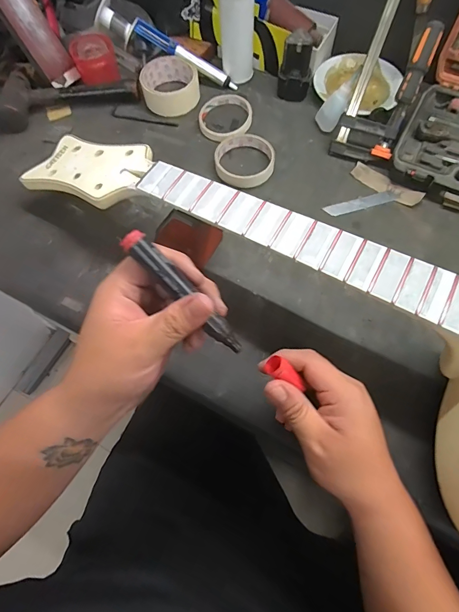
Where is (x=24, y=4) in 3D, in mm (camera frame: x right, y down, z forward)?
(-288, -425, 512)

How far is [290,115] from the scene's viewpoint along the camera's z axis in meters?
0.559

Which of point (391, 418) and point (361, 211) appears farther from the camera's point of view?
point (361, 211)

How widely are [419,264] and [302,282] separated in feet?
0.458

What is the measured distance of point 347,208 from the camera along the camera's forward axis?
480 millimetres

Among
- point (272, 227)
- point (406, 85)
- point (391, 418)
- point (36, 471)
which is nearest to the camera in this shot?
point (36, 471)

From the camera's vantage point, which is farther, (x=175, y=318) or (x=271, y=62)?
(x=271, y=62)

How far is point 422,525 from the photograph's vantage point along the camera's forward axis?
29.5cm

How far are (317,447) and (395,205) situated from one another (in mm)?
346

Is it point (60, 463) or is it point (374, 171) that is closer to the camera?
point (60, 463)

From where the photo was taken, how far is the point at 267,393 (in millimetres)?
299

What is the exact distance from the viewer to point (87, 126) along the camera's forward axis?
562mm

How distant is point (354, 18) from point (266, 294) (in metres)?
0.483

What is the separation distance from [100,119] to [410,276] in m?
0.514

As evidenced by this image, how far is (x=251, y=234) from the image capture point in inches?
13.52

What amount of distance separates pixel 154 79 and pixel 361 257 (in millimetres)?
474

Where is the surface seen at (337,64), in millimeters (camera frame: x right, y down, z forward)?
(172, -385, 580)

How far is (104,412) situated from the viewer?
0.903ft

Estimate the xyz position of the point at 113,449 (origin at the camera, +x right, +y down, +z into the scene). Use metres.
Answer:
(-0.181, 0.225, 0.568)

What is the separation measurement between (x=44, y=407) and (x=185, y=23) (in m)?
0.631

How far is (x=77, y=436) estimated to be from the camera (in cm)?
28.2

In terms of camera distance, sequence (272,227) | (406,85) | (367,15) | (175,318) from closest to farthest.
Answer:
1. (175,318)
2. (272,227)
3. (406,85)
4. (367,15)

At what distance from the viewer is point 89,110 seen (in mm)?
576
